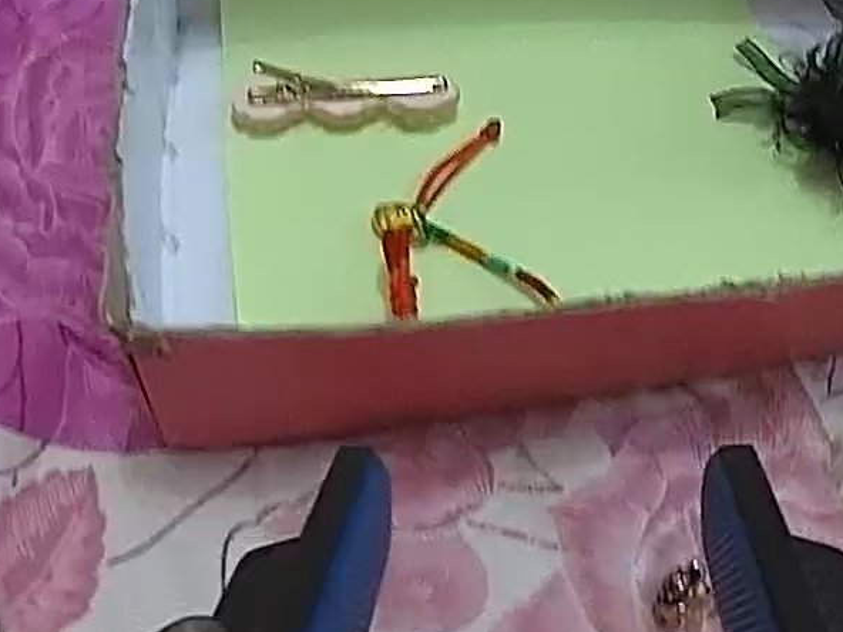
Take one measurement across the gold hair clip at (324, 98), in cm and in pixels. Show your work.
Actual size ~ 6.5 cm
Edge pixels: (237, 98), (457, 98)
Size in the image = 457 - 237 = 220 px
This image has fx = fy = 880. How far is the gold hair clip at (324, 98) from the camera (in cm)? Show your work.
Depth = focal length * actual size / size in the image = 880 * 6.5 / 220 = 26.0 cm
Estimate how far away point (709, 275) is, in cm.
23.8
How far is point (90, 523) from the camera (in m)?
0.166
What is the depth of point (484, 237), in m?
0.233
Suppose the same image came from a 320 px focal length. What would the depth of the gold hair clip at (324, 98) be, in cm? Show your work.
Depth = focal length * actual size / size in the image = 320 * 6.5 / 220 = 9.5 cm
